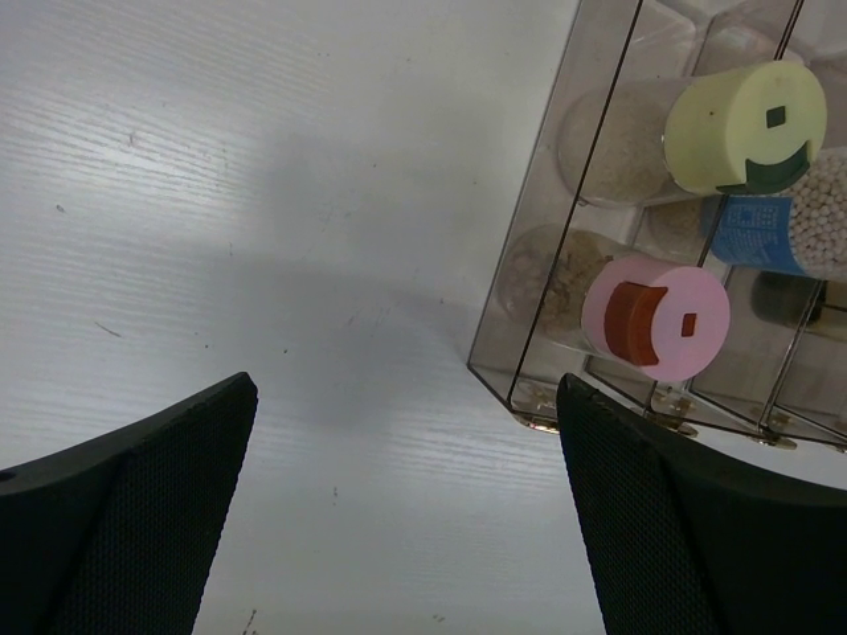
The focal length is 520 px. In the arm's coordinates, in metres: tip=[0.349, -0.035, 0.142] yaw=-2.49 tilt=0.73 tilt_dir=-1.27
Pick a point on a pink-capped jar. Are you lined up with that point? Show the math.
Pink-capped jar: pixel (630, 307)
Where the gripper would land, going straight down: (339, 305)
Error right in the picture ≈ 0.095 m
Error up in the picture ≈ 0.012 m
Picture right, in the arm's axes = (cos(yaw), sin(yaw)) = (cos(-2.49), sin(-2.49)) = (-0.795, -0.606)
Picture up, in the arm's axes = (-sin(yaw), cos(yaw)) = (0.606, -0.795)
Move = error right × picture right + error up × picture up = 0.095 × (-0.795, -0.606) + 0.012 × (0.606, -0.795) = (-0.068, -0.067) m
Target = tip + move = (0.349, -0.035) + (-0.068, -0.067) = (0.281, -0.102) m
Length of the move = √((-0.068)² + (-0.067)²) = 0.095 m
Lined up (within 0.02 m)? 0.095 ≥ 0.02, so no
